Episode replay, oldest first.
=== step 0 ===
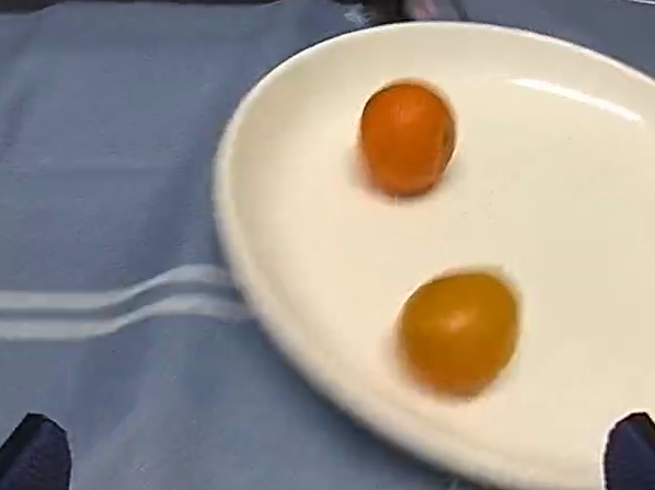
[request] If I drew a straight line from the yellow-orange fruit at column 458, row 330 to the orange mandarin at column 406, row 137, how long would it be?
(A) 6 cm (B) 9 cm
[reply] B
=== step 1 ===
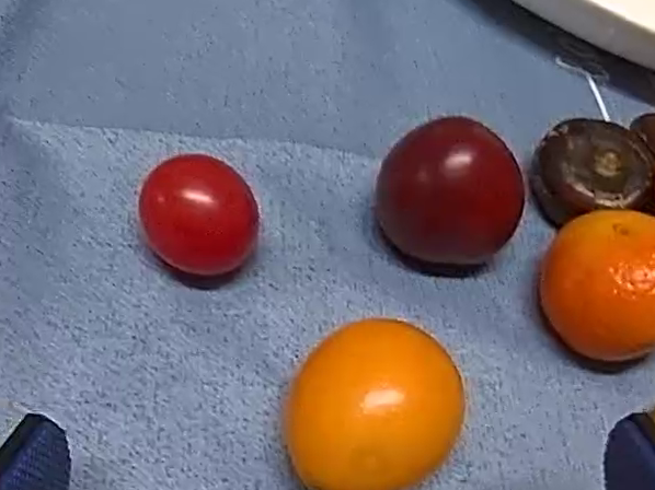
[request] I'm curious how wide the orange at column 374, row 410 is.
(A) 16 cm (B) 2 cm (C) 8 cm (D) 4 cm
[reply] D
